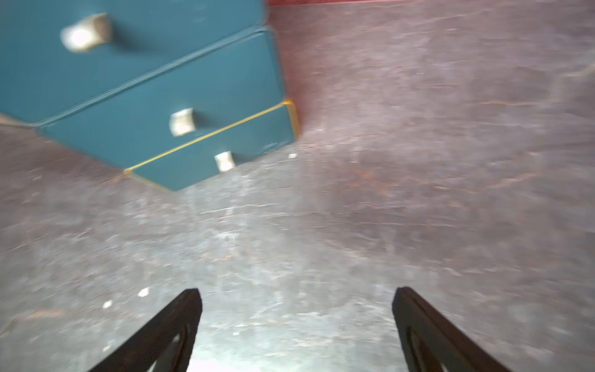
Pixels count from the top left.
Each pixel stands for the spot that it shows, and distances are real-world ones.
Between pixel (281, 339) and pixel (302, 56), the distance is 36.1 centimeters.
In this image, the depth of pixel (173, 204) is roughly 28.6 centimeters.
Judging by eye, pixel (466, 47) is 29.1 centimeters from the camera.
The real-world distance between pixel (173, 204) and pixel (394, 143) is approximately 30.2 centimeters.
